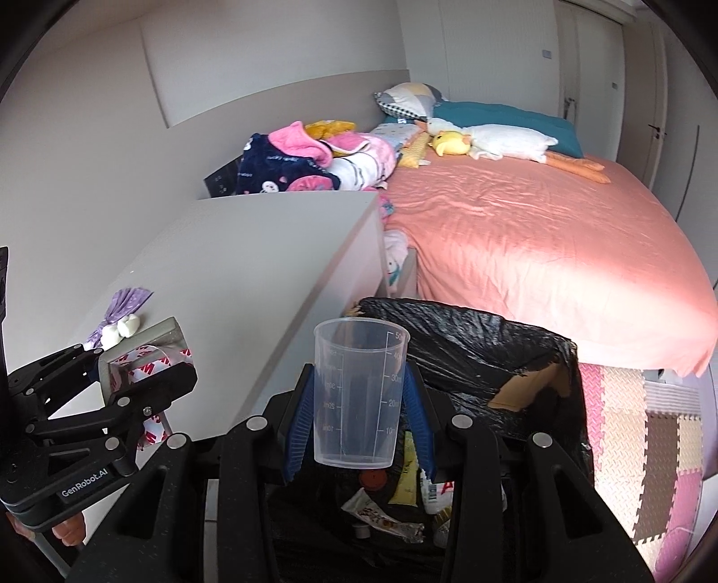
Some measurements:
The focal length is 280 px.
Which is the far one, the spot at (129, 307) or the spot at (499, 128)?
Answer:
The spot at (499, 128)
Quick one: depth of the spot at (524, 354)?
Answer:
~322 mm
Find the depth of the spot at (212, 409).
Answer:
~208 mm
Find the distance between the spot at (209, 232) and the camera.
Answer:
~436 mm
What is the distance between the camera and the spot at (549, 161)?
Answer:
~1097 mm
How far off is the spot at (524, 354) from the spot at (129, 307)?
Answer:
~598 mm
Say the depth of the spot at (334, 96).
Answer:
~1038 mm
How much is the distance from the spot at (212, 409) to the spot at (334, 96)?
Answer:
~1363 mm
